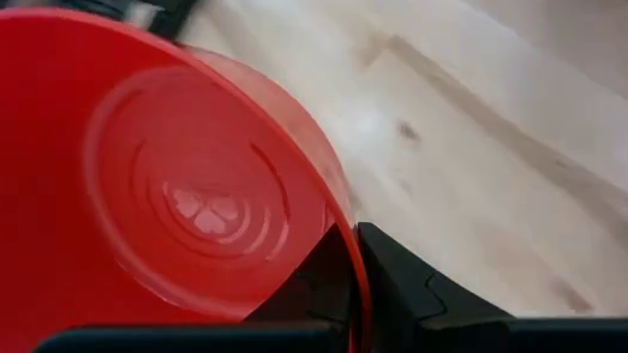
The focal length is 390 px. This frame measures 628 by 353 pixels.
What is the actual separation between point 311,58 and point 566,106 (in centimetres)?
22.0

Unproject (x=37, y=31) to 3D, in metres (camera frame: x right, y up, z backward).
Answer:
(-0.068, 0.036, -0.098)

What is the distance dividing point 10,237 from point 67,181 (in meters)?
0.02

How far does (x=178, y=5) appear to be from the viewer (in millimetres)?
518

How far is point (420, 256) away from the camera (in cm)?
26.1

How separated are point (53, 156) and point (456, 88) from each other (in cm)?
23.6

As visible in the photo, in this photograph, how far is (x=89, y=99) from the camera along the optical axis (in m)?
0.12

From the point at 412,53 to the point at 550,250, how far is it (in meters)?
0.17

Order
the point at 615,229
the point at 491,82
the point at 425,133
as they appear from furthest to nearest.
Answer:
the point at 425,133 > the point at 491,82 > the point at 615,229

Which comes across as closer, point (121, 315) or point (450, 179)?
point (121, 315)

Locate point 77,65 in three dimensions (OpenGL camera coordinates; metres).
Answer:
(-0.065, 0.031, -0.109)

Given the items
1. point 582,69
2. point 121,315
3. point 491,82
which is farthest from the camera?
point 491,82

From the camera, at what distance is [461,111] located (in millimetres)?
261

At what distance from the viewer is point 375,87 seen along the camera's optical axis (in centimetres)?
31.3

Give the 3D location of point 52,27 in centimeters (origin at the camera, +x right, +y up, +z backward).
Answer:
(-6.3, 3.6, -9.6)

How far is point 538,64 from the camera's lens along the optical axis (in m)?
0.23

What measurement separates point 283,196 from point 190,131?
3.5 cm

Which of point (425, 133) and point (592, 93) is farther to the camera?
point (425, 133)

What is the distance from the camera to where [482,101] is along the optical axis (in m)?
0.25

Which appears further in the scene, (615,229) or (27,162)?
(615,229)

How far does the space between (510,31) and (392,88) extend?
0.09m

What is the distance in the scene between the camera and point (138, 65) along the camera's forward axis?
0.11 metres

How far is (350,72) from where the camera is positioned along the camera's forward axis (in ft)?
1.09
